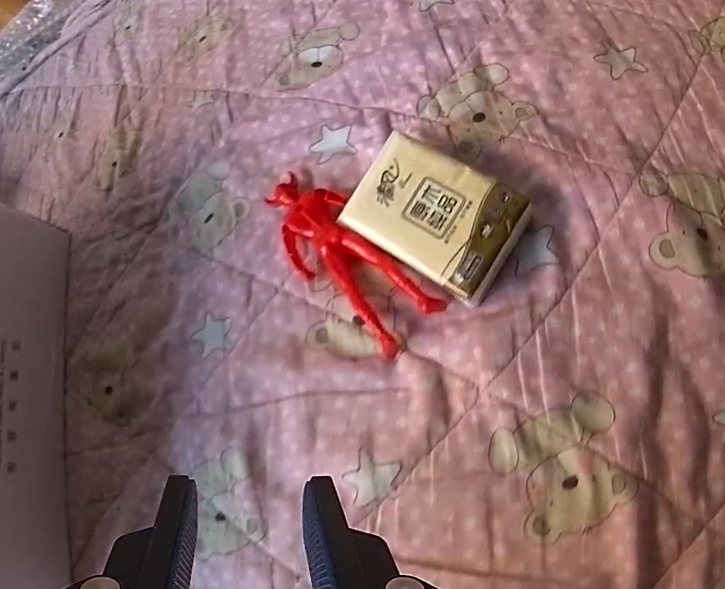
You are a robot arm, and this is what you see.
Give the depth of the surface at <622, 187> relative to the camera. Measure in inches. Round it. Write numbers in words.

Nine inches.

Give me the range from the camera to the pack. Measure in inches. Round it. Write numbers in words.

Nine inches.

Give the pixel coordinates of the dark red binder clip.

Not found.

